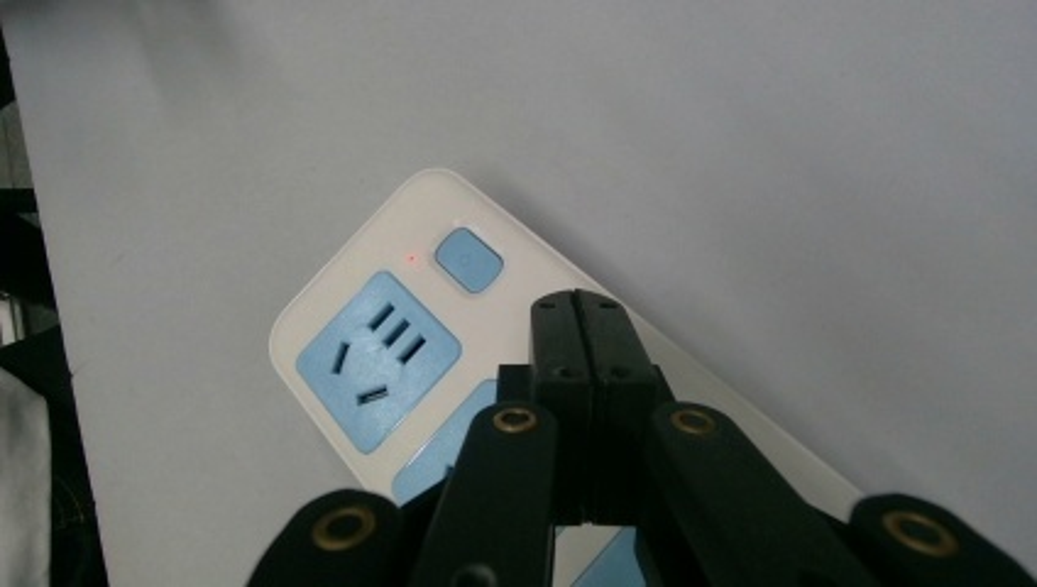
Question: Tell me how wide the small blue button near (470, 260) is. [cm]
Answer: 1.1cm

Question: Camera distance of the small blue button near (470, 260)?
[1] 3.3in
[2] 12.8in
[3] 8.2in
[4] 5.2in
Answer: [4] 5.2in

